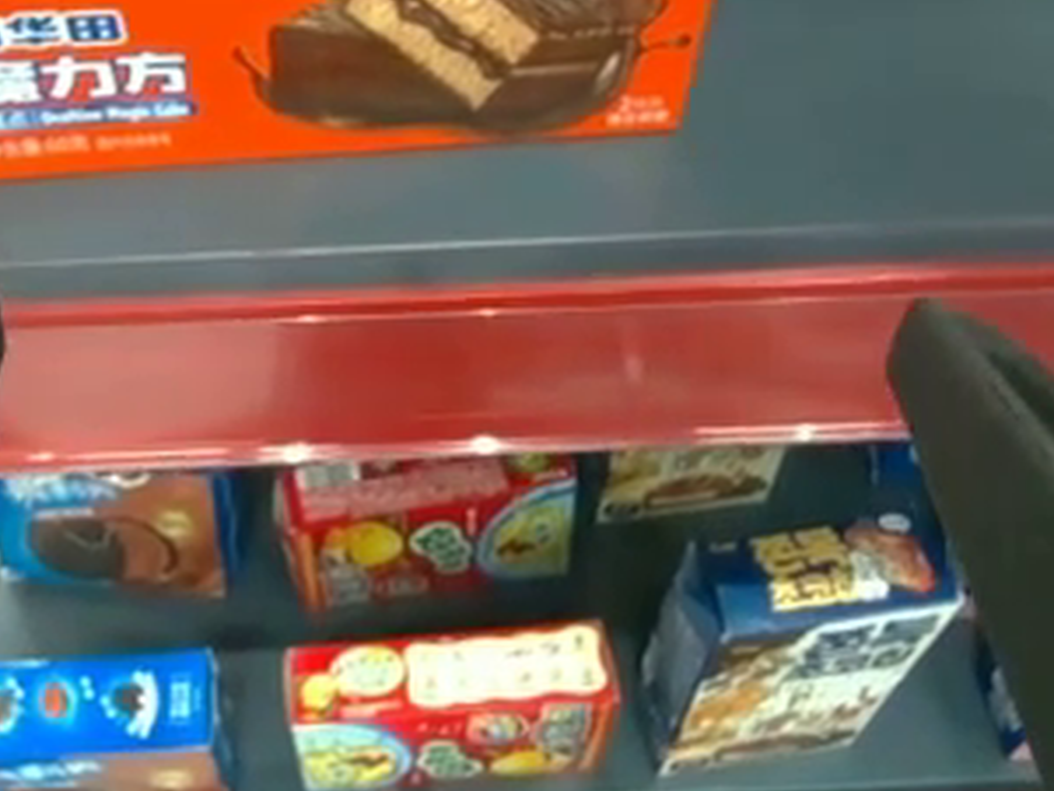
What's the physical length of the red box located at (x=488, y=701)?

14.7 centimetres

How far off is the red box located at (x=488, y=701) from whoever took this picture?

51.0 centimetres

